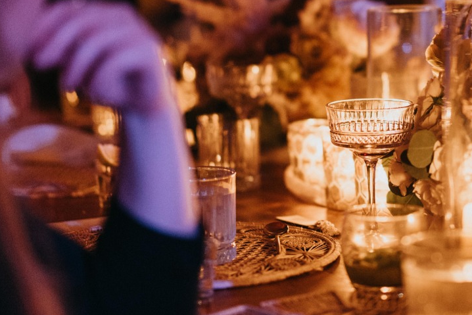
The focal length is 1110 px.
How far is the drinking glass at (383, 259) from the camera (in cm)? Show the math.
Endpoints: (376, 206), (376, 301)
True size ≈ 9.6 cm
Apparent size = 301 - 206 = 95 px
Distance from the camera = focal length × true size / apparent size = 1110 × 9.6 / 95 = 112.2 cm
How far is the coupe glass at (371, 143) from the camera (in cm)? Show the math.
Endpoints: (370, 98), (370, 216)
True size ≈ 14.2 cm
Apparent size = 216 - 98 = 118 px
Distance from the camera = focal length × true size / apparent size = 1110 × 14.2 / 118 = 133.6 cm
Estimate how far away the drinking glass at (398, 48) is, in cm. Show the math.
Endpoints: (413, 5), (413, 103)
True size ≈ 15.2 cm
Apparent size = 103 - 5 = 98 px
Distance from the camera = focal length × true size / apparent size = 1110 × 15.2 / 98 = 172.2 cm
